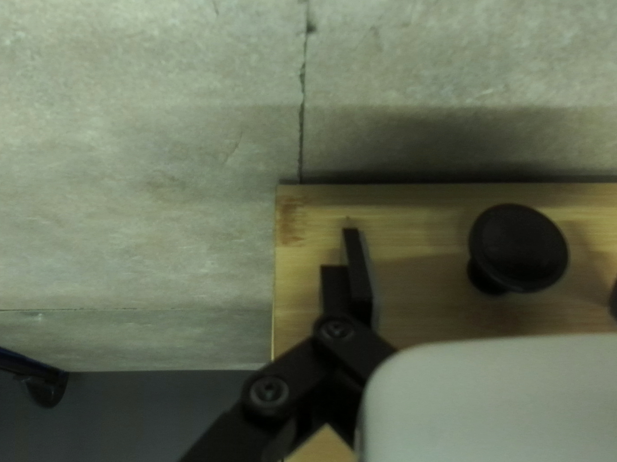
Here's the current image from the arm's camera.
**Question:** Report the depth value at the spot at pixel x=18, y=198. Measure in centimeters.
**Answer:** That's 19.9 centimeters.

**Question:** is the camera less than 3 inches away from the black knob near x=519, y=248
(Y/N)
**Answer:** N

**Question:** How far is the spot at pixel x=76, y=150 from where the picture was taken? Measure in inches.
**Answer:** 6.6 inches.

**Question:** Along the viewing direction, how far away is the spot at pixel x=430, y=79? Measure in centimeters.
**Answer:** Looks like 14.0 centimeters.

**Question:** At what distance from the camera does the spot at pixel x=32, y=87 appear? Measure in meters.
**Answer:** Maybe 0.139 meters.

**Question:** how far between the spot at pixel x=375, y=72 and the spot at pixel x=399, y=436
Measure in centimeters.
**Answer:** Around 10.4 centimeters, point to point.

